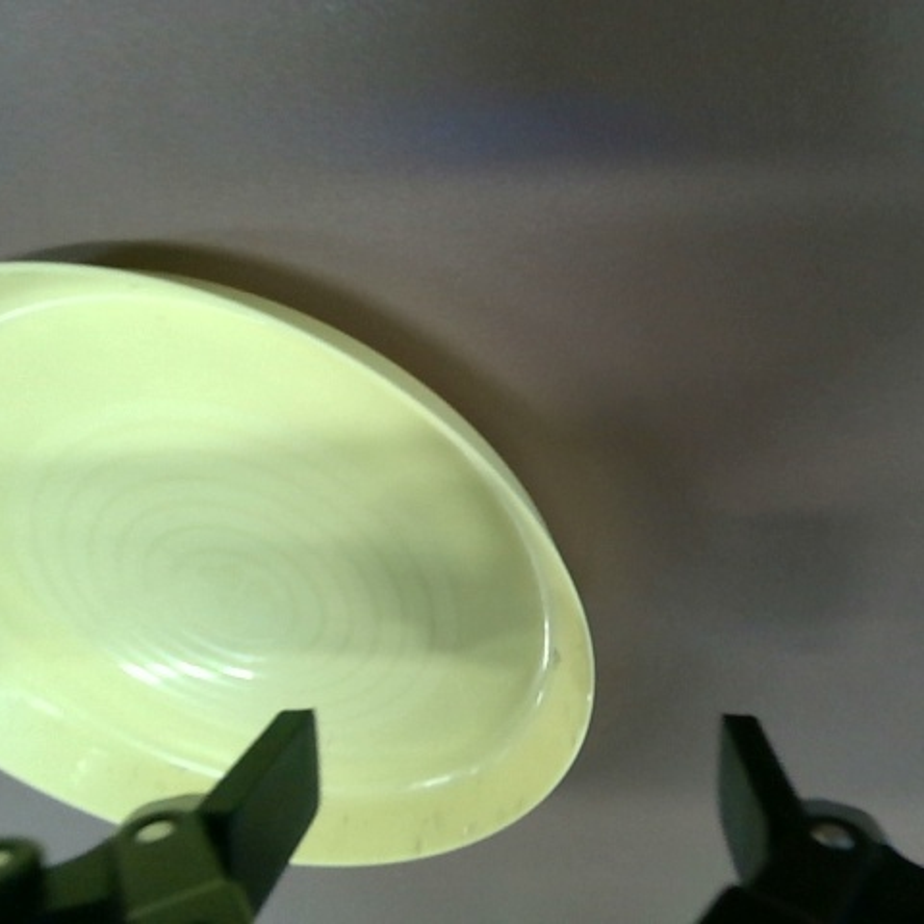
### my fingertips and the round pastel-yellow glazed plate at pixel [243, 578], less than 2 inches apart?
no

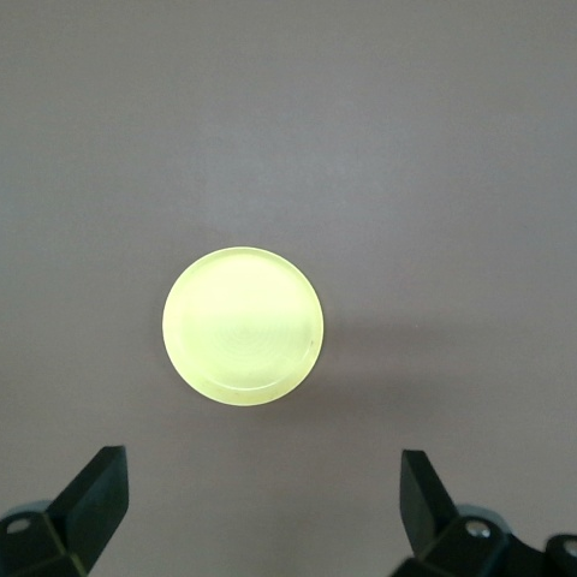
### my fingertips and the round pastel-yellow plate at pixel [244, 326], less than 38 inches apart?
yes

